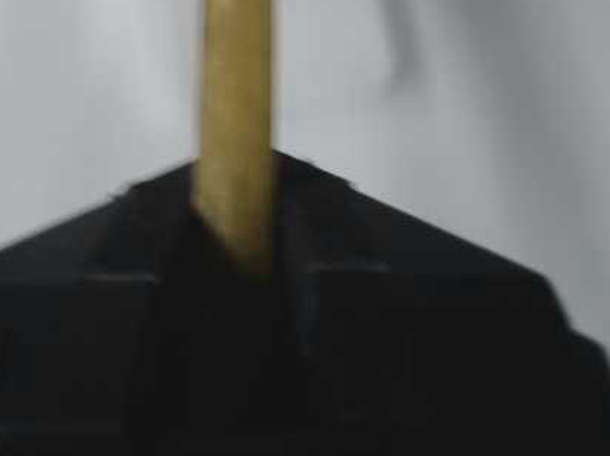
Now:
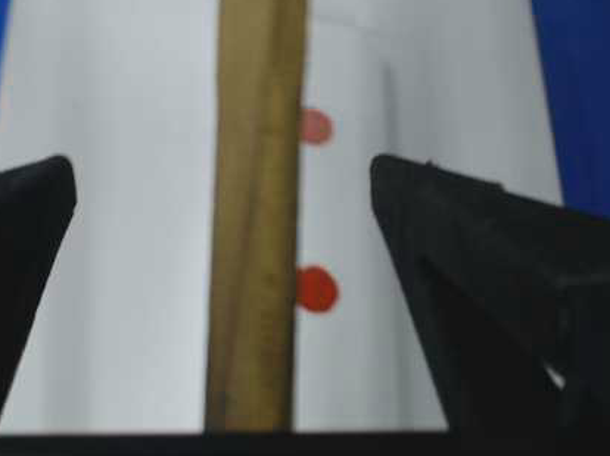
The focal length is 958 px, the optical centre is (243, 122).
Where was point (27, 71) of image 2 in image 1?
out of view
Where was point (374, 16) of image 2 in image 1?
out of view
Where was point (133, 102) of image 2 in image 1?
out of view
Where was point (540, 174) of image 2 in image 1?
out of view
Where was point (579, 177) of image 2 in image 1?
out of view
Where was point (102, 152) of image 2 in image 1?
out of view
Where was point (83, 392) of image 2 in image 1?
out of view
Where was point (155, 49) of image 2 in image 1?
out of view
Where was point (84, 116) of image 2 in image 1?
out of view
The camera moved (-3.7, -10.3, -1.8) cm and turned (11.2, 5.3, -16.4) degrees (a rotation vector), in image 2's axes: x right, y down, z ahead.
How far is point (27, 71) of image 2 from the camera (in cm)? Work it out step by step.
Match in image 1: out of view, so can't triangulate
Depth ≈ 35.1 cm
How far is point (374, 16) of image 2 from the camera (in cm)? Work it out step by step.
Match in image 1: out of view, so can't triangulate
Depth ≈ 40.5 cm
